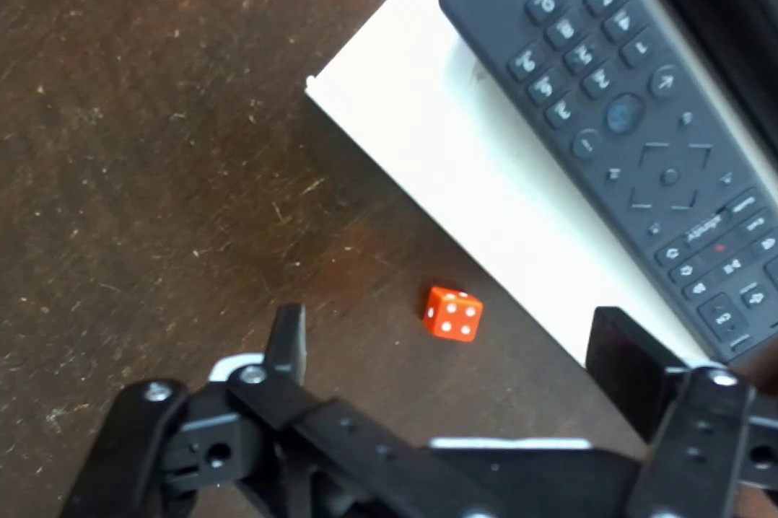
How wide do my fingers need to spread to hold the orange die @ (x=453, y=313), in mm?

20 mm

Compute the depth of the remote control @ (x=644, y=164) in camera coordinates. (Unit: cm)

16.8 cm

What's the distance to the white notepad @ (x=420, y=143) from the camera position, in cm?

18.6 cm

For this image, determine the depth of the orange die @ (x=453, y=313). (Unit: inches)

7.4 in

